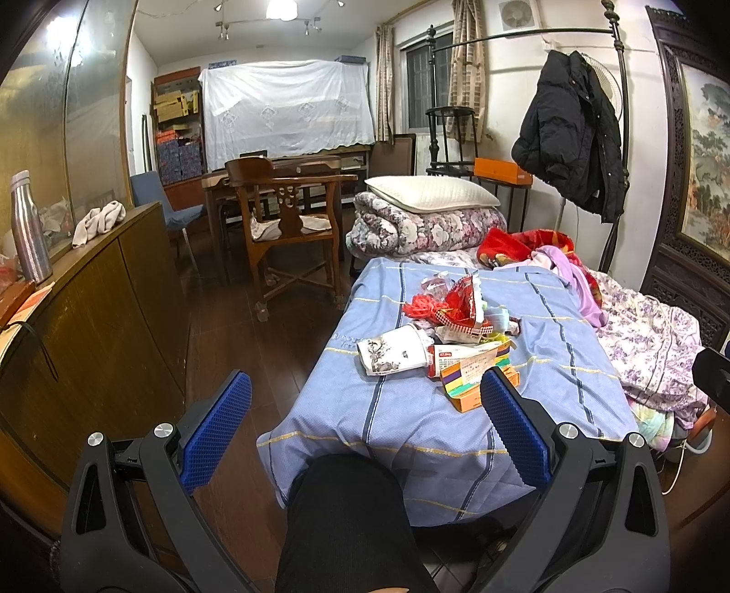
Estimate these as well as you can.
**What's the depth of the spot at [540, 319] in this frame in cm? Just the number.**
45.9

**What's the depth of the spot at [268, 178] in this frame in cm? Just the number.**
101.6

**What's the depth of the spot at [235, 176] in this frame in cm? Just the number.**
106.2

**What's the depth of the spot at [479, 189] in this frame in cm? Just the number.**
141.4

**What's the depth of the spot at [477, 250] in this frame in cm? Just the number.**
135.5

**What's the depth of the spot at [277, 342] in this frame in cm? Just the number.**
120.8

